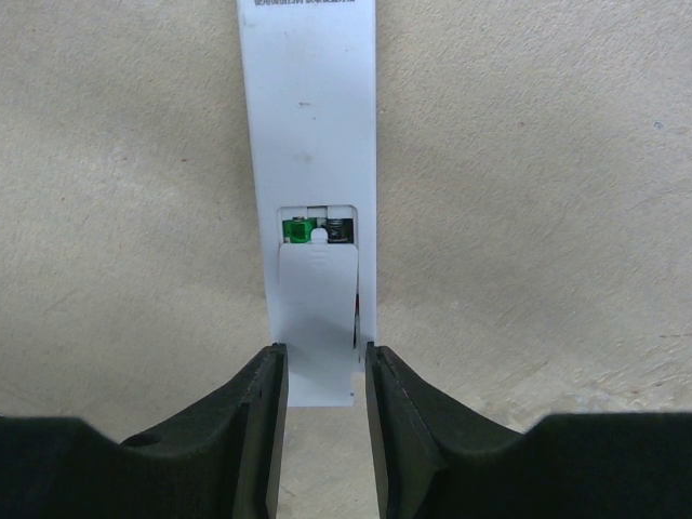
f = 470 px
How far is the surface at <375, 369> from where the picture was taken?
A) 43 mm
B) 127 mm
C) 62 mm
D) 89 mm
B) 127 mm
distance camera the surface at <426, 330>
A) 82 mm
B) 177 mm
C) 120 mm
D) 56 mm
B) 177 mm
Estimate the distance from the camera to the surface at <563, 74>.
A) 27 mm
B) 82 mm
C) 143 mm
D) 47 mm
C) 143 mm
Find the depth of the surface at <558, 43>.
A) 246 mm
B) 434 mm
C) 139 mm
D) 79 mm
C) 139 mm
